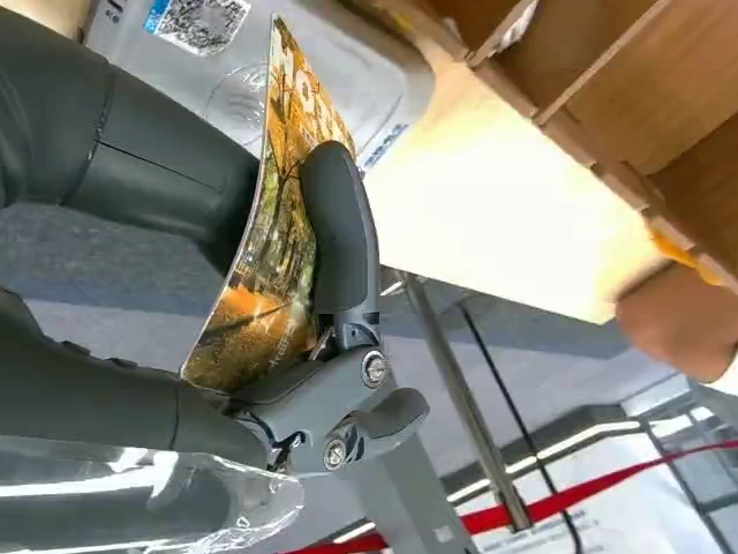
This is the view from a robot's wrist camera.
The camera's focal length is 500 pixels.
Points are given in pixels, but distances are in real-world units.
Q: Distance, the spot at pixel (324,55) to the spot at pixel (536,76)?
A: It's about 6.9 cm.
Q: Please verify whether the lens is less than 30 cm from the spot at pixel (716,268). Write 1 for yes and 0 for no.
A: 1
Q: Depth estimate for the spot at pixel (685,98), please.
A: 18.4 cm from the camera.
